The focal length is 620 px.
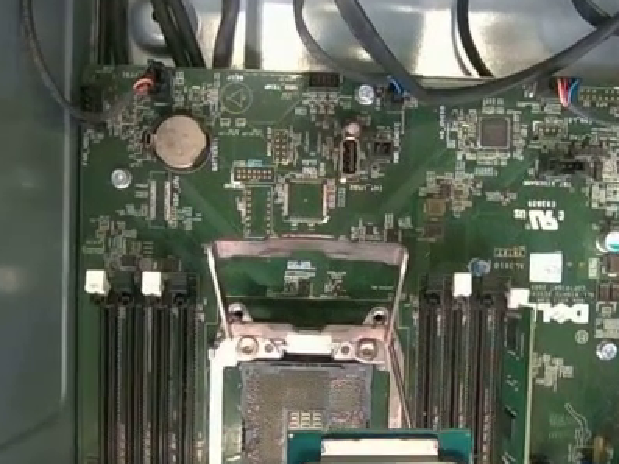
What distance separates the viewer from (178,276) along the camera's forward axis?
230mm

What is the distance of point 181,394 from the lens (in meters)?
0.241

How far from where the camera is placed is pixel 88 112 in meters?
0.235

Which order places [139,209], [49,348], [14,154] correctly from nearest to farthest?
[14,154], [49,348], [139,209]

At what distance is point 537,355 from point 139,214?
169 millimetres

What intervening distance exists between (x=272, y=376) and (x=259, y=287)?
35mm

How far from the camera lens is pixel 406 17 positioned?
10.33 inches

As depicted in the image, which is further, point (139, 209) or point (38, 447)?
point (139, 209)

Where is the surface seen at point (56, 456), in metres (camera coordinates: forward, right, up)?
(0.232, -0.096, -0.085)

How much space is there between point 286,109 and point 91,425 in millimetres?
148

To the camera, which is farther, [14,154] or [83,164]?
[83,164]

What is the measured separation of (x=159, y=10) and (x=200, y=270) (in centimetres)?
10.7

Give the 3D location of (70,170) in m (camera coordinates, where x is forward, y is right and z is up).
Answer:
(0.245, -0.092, 0.023)

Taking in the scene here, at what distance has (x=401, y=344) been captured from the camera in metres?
0.243

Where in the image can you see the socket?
(301, 421)

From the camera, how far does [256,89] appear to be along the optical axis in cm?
25.0

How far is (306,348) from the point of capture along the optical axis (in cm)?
23.6

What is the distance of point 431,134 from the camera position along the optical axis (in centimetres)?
24.7

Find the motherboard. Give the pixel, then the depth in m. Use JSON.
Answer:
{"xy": [317, 196], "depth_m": 0.247}
